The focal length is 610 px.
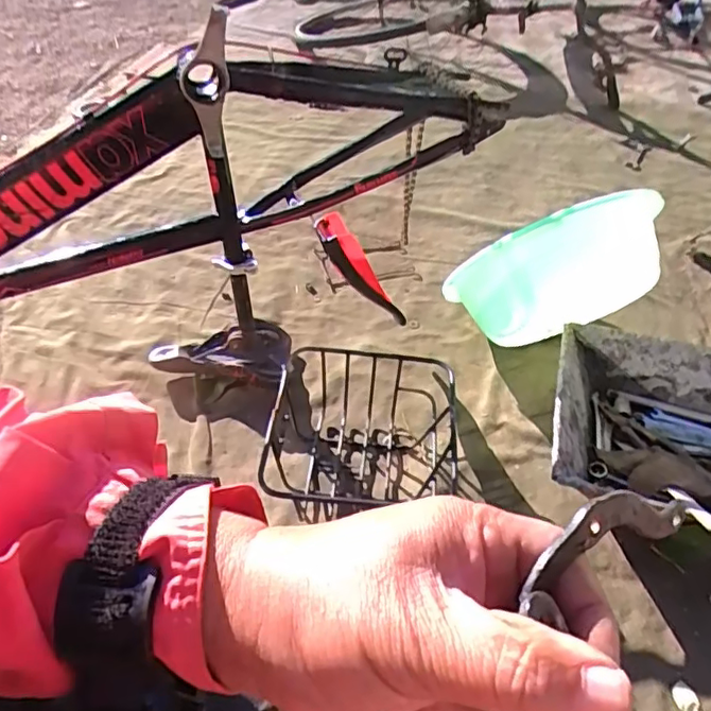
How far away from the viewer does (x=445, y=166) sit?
48.45 inches

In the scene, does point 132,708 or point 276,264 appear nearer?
point 132,708

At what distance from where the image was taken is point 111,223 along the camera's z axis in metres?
1.321

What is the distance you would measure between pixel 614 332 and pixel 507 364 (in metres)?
0.172

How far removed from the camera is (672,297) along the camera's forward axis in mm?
1093

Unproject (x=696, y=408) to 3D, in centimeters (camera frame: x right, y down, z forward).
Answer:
(51.5, 7.9, 92.2)

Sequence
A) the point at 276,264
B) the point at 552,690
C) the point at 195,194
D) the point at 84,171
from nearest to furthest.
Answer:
1. the point at 552,690
2. the point at 84,171
3. the point at 276,264
4. the point at 195,194

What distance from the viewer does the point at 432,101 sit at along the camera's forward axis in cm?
78.4

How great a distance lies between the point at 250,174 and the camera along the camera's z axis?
1.390 metres

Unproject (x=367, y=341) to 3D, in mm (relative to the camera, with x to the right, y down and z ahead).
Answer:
(21, -25, 1064)

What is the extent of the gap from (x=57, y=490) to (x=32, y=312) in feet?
3.384

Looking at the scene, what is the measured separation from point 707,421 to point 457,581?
857 mm

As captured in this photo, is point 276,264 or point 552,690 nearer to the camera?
point 552,690

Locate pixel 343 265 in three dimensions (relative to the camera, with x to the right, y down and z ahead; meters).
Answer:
(-0.019, -0.136, 0.929)

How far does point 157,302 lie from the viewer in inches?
45.34

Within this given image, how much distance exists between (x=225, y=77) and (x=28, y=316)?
68.9cm

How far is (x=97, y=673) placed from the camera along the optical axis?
8.26 inches

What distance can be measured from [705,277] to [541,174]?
0.380 meters

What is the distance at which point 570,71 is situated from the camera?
59.84 inches

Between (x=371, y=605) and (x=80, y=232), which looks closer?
(x=371, y=605)

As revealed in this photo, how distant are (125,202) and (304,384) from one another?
0.670 m

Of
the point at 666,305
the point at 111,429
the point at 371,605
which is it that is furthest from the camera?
the point at 666,305

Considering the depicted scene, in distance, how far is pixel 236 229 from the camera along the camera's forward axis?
84.8 centimetres
